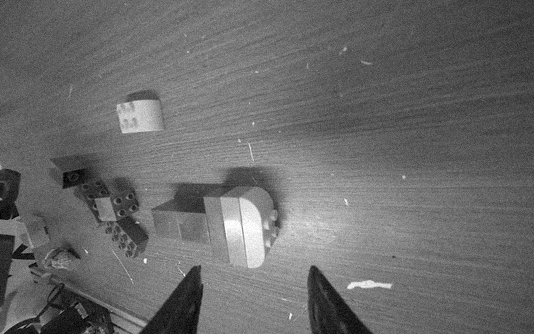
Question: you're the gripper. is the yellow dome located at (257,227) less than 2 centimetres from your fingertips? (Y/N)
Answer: N

